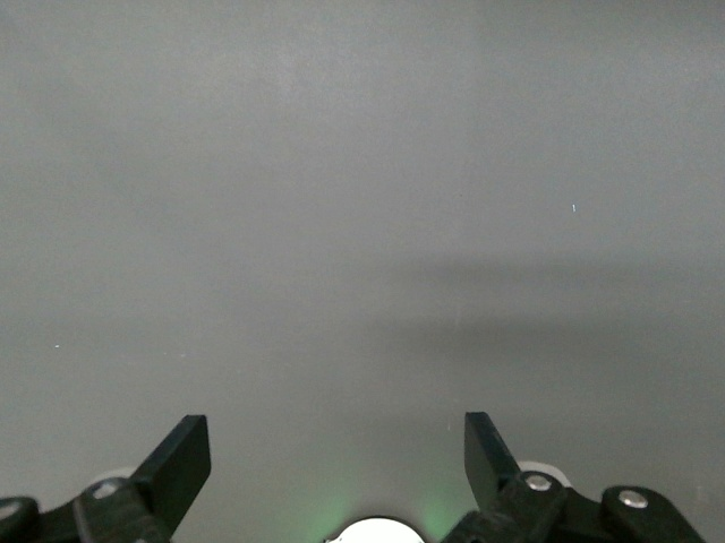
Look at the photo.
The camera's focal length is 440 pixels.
Where along the depth axis is the spot at <182, 260>, counting from the camera?
approximately 22.5 inches
Where along the depth axis is the spot at <339, 281>, counting from the camera?
approximately 22.2 inches
Where along the depth axis is the spot at <590, 449>, counting from the camera?
approximately 23.9 inches
Where along the depth axis is the spot at <256, 26>, counting from the camera?
approximately 19.2 inches
Where along the depth axis is the spot at <593, 98>, counting from the camera?
approximately 19.0 inches
Where along the depth axis is the spot at <476, 208>, counting from the camera?
approximately 20.7 inches
depth of the spot at <297, 110>
approximately 20.1 inches
Compute the norm of the vector from the spot at <593, 98> to the spot at <590, 449>.
approximately 18.1 inches
